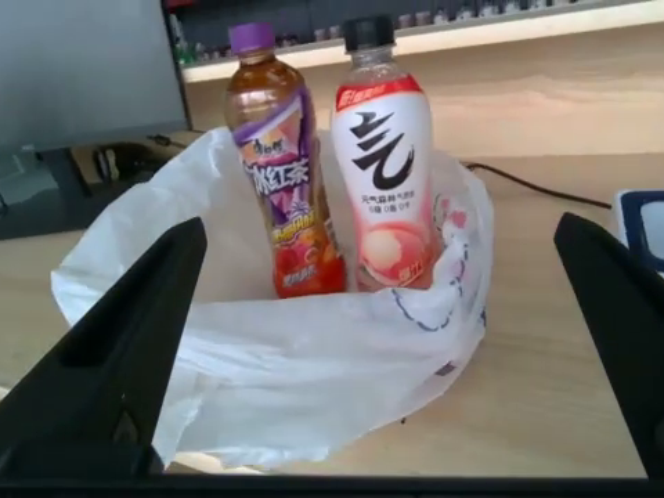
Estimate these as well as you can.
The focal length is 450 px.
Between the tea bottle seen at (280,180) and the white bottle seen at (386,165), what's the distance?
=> 8.7 cm.
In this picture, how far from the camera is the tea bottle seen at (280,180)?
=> 33.2 cm.
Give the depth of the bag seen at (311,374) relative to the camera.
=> 22.9 cm.
